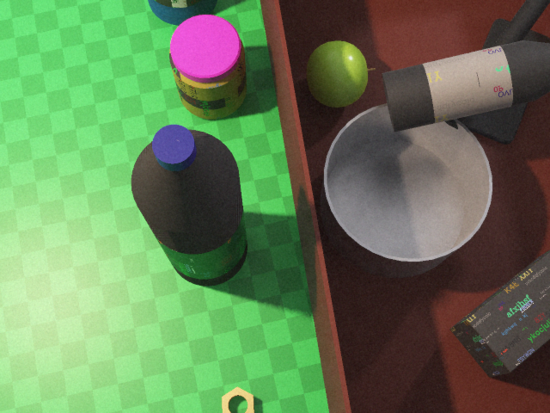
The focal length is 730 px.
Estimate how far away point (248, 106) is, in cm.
86.8
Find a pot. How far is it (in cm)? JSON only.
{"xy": [409, 185], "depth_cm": 83.4}
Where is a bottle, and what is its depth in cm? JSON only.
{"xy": [192, 203], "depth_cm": 56.2}
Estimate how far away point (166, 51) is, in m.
0.888
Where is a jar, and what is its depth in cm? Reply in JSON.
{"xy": [209, 66], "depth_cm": 76.4}
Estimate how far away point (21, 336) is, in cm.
78.8
